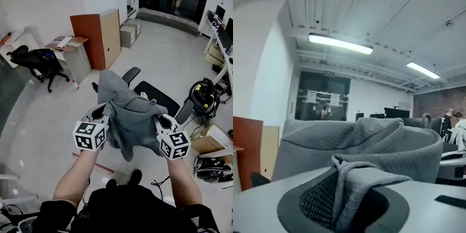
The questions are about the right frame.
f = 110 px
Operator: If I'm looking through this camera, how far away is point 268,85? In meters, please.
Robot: 1.300 m.
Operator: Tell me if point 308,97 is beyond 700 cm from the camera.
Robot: No.
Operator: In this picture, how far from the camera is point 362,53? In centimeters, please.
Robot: 268.0 cm.
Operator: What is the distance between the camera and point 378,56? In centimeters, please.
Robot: 271.9 cm.
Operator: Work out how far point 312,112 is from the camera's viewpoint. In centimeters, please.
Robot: 372.4 cm.
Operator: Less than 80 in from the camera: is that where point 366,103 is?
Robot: No.
